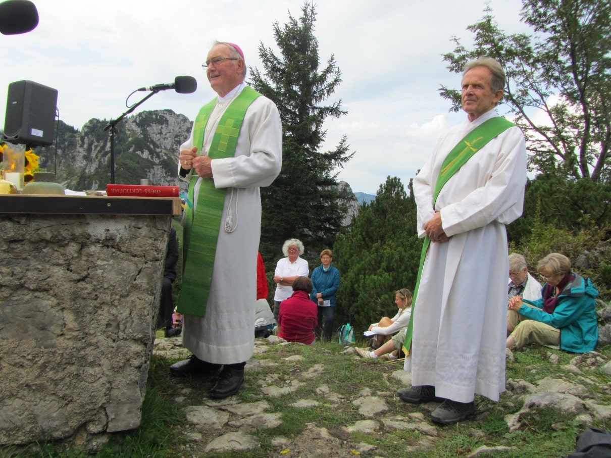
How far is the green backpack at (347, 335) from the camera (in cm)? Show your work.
Edges: (347, 323), (347, 345)
Real span ≈ 32.9 cm
Span in the image = 345 - 323 = 22 px
Focal length ≈ 550 px
Distance from the camera = focal length · real span / span in the image = 550 · 32.9 / 22 = 822.5 cm
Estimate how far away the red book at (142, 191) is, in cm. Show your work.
Edges: (105, 189), (179, 192)
Real span ≈ 36.6 cm
Span in the image = √((179 - 105)² + (192 - 189)²) = 74 px
Distance from the camera = focal length · real span / span in the image = 550 · 36.6 / 74 = 272.0 cm
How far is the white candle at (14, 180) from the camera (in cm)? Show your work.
Edges: (4, 177), (23, 177)
Real span ≈ 10.9 cm
Span in the image = 23 - 4 = 19 px
Distance from the camera = focal length · real span / span in the image = 550 · 10.9 / 19 = 315.5 cm
